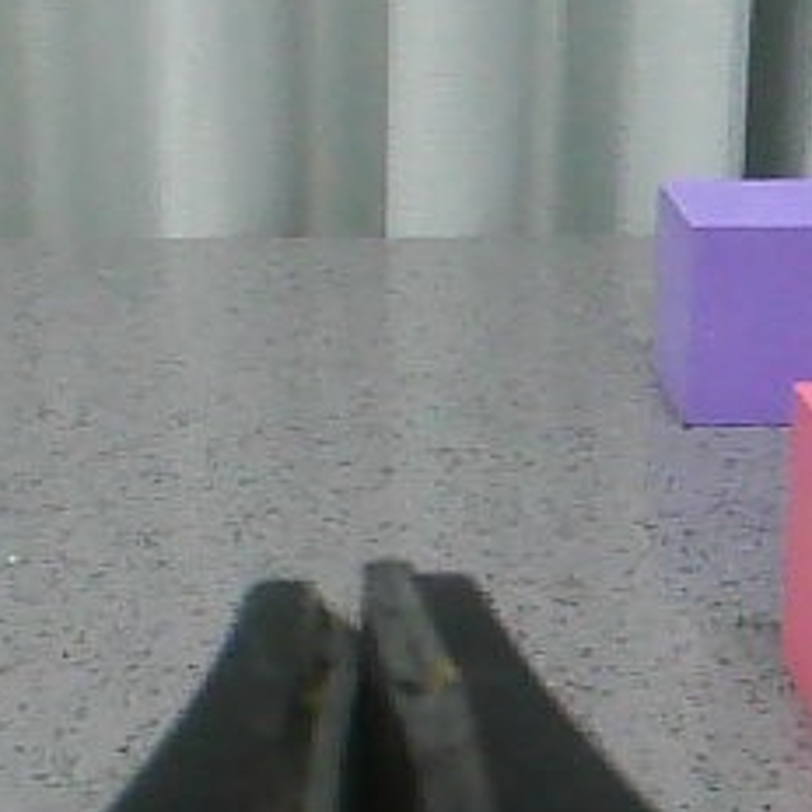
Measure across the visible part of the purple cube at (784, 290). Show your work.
True size: about 7.5 cm
Edges: (784, 180), (784, 425)
Apparent size = 425 - 180 = 245 px
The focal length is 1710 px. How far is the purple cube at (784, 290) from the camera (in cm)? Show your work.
Depth = focal length * true size / apparent size = 1710 * 7.5 / 245 = 52.3 cm
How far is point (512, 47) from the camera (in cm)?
72.2
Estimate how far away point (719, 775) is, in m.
0.32
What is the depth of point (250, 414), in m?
0.51
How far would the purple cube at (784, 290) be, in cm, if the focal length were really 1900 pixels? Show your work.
Depth = focal length * true size / apparent size = 1900 * 7.5 / 245 = 58.2 cm
